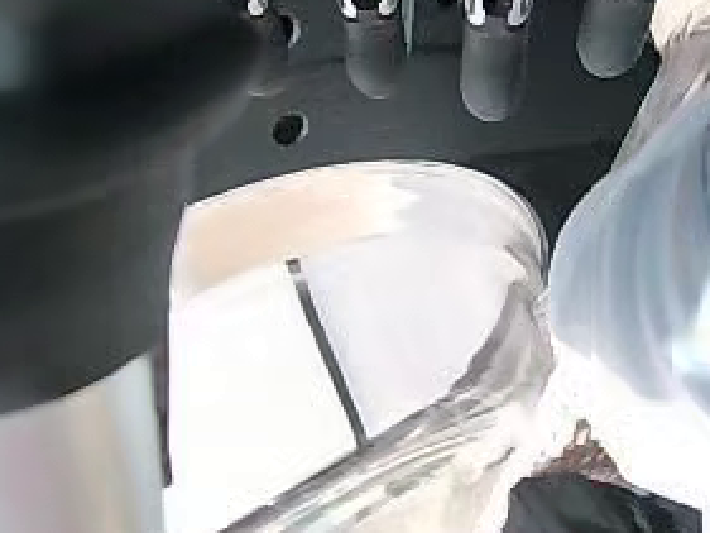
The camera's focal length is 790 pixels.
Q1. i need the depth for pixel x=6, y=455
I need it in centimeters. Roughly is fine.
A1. 7 cm

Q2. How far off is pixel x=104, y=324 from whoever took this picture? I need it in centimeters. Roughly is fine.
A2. 7 cm

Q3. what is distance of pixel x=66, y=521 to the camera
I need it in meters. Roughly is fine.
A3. 0.08 m

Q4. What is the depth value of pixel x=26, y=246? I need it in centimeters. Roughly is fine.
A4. 6 cm

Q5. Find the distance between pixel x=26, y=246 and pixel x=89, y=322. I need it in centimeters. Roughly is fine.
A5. 1 cm

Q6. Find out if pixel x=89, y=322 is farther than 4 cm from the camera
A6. yep

